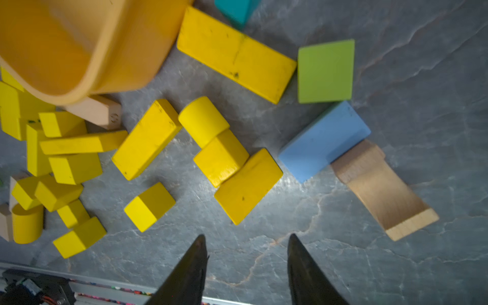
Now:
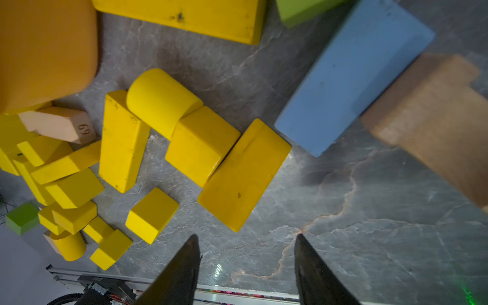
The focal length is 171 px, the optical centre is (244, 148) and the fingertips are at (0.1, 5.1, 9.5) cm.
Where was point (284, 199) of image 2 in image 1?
[268, 213]
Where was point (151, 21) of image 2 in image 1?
[216, 69]
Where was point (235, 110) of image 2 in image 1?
[250, 138]
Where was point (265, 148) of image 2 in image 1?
[266, 169]
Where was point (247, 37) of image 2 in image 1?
[275, 100]
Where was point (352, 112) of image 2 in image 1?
[326, 160]
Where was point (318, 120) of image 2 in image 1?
[305, 160]
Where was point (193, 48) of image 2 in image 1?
[233, 90]
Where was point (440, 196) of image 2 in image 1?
[370, 228]
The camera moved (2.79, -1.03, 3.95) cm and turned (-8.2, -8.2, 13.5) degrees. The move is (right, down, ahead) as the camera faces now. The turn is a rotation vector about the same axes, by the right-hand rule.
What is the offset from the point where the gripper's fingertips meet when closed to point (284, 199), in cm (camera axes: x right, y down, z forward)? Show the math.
Match in image 1: (268, 213)
Lens distortion: small, but non-square pixels can throw off triangulation
Depth ≈ 12.9 cm
Right of the camera ≈ 3.0 cm
Down from the camera ≈ 3.6 cm
From the fingertips = (right, down, depth) - fingertips = (3.0, 3.6, 12.9) - (0.1, 5.1, 9.5) = (2.9, -1.5, 3.4) cm
If I closed now, would that point be between the fingertips? no
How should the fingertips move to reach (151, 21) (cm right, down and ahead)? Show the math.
Match in image 1: (216, 69)
Lens distortion: small
Without the rotation = (216, 69) rotated by (8.2, 8.2, -13.5) degrees = (218, 46)
Disparity in x = 218 - 151 = 67 px
Pixels from centre = 218 - 244 = -26 px
Depth = (focal length * move right - pixels from centre * move ahead) / disparity = (171 * 2.79 - (-26) * 3.95) / 67 = (477.09 - (-102.7)) / 67 = 579.79 / 67 = 8.7 cm
Right of the camera ≈ -4.8 cm
Down from the camera ≈ -6.0 cm
From the fingertips = (right, down, depth) - fingertips = (-4.8, -6.0, 8.7) - (0.1, 5.1, 9.5) = (-4.9, -11.1, -0.8) cm
If I closed now, would that point be between the fingertips? no
